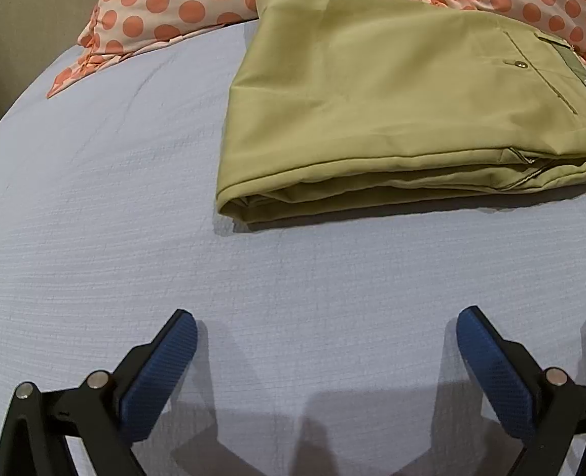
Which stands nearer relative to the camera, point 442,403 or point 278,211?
point 442,403

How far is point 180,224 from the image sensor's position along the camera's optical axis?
0.148 metres

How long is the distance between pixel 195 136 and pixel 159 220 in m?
0.063

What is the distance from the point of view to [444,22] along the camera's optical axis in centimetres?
19.9

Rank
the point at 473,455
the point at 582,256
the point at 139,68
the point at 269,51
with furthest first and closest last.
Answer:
the point at 139,68 → the point at 269,51 → the point at 582,256 → the point at 473,455

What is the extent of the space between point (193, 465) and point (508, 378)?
0.112m

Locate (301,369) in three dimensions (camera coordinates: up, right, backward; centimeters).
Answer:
(-4.9, 0.2, -10.9)

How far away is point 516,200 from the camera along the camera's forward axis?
136 millimetres

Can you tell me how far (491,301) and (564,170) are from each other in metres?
0.093

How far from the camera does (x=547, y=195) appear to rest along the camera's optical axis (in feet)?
0.444

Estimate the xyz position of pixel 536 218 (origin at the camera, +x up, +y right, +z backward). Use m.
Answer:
(0.009, 0.128, -0.129)

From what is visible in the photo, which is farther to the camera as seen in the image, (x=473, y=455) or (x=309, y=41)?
(x=309, y=41)

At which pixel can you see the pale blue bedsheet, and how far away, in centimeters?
(127, 226), 15.1 centimeters

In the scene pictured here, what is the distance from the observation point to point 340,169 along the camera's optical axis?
0.398 ft

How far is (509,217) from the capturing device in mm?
131

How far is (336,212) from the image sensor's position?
143mm

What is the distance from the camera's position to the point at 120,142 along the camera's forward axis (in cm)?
18.9

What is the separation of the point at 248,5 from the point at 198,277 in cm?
28.9
